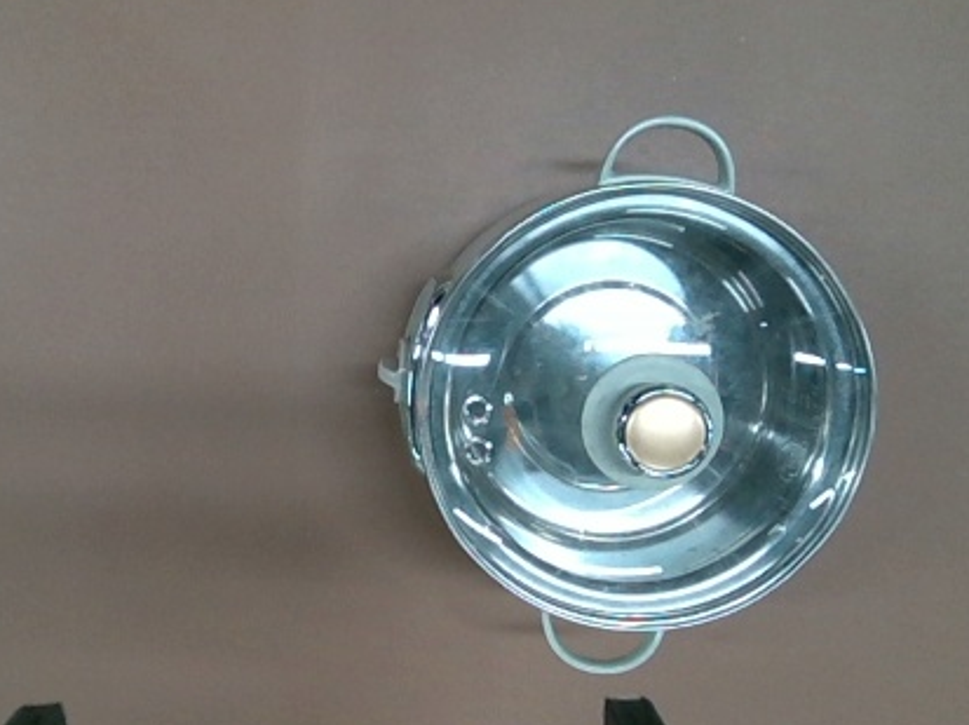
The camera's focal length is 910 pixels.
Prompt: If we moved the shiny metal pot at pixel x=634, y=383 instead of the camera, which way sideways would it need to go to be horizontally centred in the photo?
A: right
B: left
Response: B

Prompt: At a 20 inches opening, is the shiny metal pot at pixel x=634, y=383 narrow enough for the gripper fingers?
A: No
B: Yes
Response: B

